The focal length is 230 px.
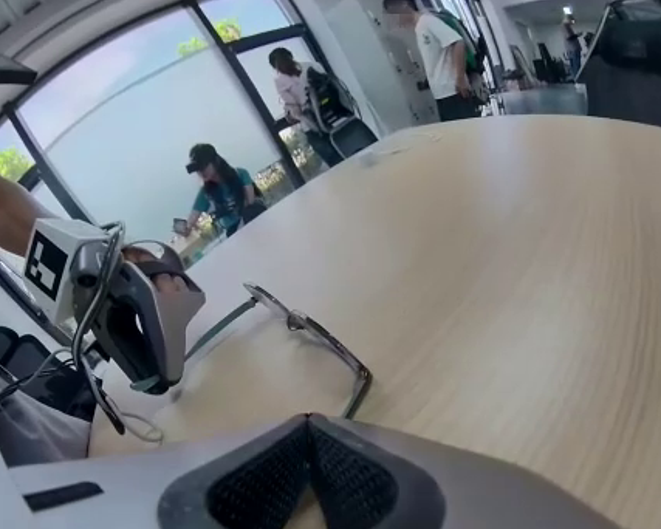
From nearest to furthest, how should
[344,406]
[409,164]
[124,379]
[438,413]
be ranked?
[438,413], [344,406], [124,379], [409,164]

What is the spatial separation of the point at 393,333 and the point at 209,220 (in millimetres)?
1936

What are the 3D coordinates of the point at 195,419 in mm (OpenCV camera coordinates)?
(-105, 119, 141)

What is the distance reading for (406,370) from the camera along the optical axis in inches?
4.61

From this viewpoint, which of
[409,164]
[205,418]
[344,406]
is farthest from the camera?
[409,164]

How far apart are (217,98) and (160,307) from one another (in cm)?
223.4

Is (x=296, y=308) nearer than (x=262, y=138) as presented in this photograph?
Yes

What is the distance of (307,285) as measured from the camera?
0.22m

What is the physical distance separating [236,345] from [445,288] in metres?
0.18

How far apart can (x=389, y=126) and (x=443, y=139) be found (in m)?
1.99

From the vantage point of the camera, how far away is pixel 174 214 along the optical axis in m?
1.68

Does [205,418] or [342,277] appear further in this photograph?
[342,277]

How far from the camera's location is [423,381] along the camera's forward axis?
108mm

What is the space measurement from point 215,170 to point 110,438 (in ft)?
5.33

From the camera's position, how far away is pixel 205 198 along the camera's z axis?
1.51 metres

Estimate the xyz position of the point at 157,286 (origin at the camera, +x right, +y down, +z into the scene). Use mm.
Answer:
(-159, 16, 182)

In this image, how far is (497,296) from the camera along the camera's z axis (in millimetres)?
129

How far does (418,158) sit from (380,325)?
0.36 m

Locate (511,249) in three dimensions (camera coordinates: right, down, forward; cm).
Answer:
(13.3, -1.5, 15.3)

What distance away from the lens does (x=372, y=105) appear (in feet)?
6.85

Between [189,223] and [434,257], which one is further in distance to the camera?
[189,223]

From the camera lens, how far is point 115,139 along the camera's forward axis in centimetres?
129.5

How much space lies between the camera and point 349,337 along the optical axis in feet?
0.50
